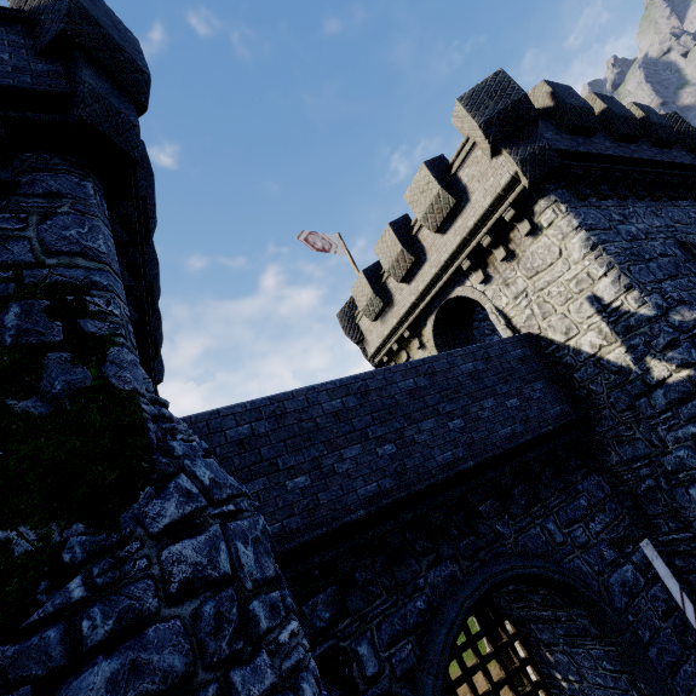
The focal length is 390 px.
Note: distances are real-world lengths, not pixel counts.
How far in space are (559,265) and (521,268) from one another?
3.64ft

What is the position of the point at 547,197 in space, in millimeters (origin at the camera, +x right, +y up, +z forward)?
(5157, 3888, 10122)

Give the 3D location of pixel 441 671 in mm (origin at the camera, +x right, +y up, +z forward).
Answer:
(1464, -5087, 6166)

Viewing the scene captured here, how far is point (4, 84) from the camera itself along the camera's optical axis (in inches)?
178

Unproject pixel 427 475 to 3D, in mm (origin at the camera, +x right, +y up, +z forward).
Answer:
(1550, -2470, 7596)

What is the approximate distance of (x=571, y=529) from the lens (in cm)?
871

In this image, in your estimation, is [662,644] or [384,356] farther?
[384,356]

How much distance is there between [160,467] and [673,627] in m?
10.9

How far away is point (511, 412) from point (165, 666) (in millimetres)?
8341

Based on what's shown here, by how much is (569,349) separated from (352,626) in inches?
326

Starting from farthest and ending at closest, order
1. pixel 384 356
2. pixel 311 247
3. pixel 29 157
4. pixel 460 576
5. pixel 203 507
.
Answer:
1. pixel 311 247
2. pixel 384 356
3. pixel 460 576
4. pixel 29 157
5. pixel 203 507

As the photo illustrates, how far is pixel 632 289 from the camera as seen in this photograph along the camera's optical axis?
8.91 meters

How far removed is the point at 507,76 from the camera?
1025 cm

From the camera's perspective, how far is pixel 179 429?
14.6ft

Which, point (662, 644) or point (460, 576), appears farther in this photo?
point (662, 644)

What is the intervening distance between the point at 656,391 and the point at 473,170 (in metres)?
7.31

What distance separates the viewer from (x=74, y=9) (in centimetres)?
513

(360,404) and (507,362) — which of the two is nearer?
(360,404)

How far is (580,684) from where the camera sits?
350 inches

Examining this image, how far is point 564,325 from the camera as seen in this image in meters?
10.3

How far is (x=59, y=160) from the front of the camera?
491 cm

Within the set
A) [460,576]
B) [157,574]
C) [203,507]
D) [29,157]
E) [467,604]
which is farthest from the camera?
[460,576]

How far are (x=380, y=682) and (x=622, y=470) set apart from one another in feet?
24.8
